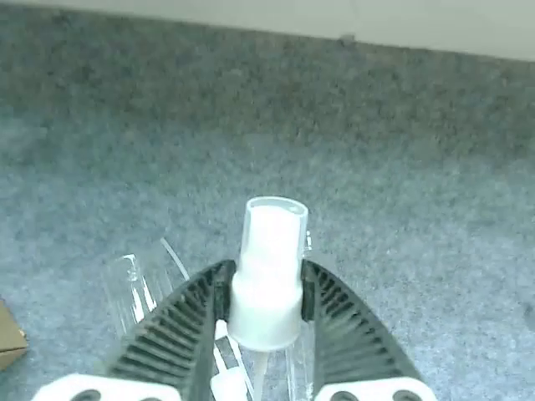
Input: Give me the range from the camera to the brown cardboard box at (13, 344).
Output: 10.0 inches
